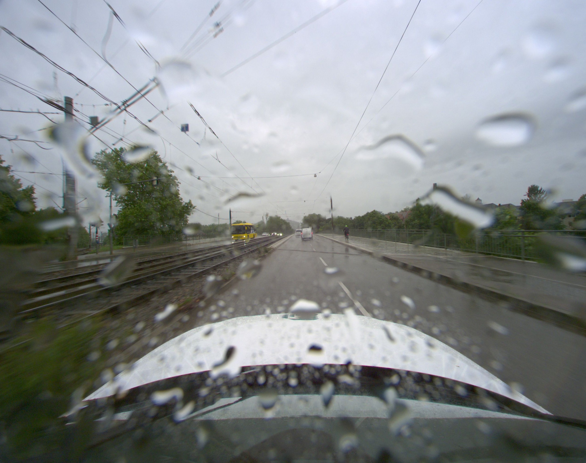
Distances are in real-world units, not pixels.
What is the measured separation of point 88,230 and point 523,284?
2805 centimetres

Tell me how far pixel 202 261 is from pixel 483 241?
45.9 feet

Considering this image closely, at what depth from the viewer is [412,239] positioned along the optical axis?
17.6 meters

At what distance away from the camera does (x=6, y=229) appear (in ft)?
81.4

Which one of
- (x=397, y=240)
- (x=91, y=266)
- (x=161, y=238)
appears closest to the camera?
(x=91, y=266)

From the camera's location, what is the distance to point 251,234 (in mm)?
43988

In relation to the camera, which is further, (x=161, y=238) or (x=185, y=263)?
(x=161, y=238)

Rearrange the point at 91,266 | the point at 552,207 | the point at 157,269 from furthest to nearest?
1. the point at 552,207
2. the point at 91,266
3. the point at 157,269

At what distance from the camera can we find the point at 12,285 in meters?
6.74

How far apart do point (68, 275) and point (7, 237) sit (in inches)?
1465

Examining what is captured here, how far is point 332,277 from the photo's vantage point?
7.27 metres

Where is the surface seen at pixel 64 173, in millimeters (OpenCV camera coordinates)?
(-14929, -3612, 14065)

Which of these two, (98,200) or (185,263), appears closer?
(185,263)

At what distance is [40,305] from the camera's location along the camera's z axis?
4.77 m

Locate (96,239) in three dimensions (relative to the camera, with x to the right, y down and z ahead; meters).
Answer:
(-18.14, 0.79, 19.83)

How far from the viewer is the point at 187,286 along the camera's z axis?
631 centimetres

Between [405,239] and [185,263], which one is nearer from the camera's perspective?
[185,263]

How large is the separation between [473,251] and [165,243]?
36.9m

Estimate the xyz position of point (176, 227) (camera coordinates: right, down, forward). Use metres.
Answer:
(-18.58, -0.45, 33.76)

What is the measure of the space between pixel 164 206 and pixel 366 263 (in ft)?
97.3

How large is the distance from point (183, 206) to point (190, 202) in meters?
1.16

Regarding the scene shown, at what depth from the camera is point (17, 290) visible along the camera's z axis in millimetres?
6252

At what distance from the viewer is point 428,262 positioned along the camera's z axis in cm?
911
